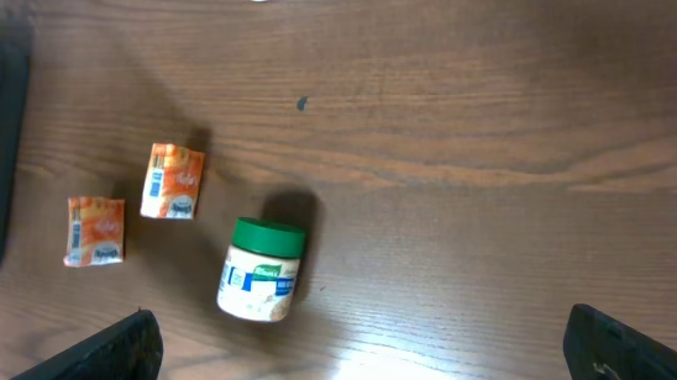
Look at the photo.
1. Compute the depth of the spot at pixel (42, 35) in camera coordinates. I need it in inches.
21.8 inches
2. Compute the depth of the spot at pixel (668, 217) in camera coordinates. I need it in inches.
12.1 inches
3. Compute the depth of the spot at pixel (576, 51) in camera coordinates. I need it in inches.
13.4 inches
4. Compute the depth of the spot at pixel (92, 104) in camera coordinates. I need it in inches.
20.3 inches
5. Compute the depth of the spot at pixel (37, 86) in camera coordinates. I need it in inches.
21.6 inches
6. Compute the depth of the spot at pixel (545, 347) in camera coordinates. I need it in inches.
12.9 inches
